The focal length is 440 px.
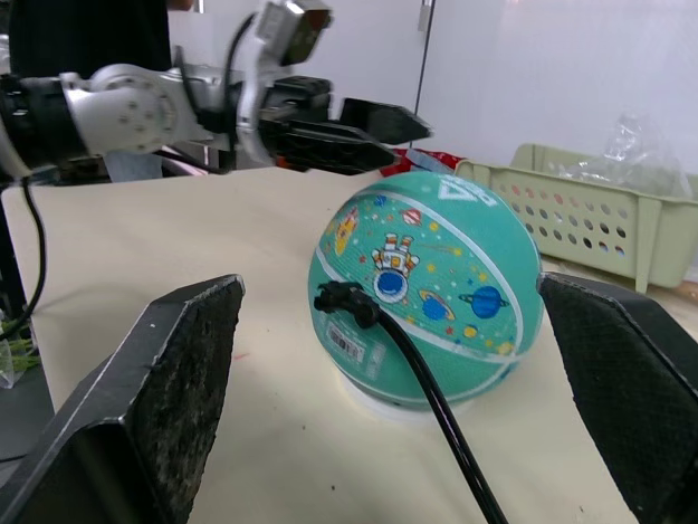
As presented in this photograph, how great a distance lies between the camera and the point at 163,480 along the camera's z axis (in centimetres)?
6.2

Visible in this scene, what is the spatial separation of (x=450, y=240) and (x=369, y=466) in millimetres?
154

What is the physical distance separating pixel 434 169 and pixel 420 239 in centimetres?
64.1

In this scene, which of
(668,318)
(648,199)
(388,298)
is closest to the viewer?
(668,318)

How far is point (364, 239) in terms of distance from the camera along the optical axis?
270 mm

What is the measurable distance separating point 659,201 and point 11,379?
4.955 feet

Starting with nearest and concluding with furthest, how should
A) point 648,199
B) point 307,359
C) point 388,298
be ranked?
point 388,298, point 307,359, point 648,199

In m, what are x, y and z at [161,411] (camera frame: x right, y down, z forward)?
(-0.027, 0.022, 0.062)

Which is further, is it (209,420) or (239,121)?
(239,121)

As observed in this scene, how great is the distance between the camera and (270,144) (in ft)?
0.914

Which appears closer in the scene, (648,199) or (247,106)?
(247,106)

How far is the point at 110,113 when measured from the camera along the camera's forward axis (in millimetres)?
274

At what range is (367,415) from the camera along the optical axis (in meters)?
0.316

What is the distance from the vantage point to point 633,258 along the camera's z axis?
50.4 centimetres

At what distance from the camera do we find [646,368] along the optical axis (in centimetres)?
6.6

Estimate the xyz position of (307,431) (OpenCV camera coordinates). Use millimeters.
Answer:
(-29, 118, 299)

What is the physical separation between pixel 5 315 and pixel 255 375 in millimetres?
1276

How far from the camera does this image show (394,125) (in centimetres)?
30.1

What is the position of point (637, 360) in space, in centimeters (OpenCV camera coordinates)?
(4.6, 1.6, 6.8)

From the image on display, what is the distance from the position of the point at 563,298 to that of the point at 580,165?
1.834 feet

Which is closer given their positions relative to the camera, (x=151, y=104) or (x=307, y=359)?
(x=151, y=104)

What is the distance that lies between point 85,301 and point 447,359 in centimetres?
35.1

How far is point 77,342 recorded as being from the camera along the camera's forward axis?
0.358 metres
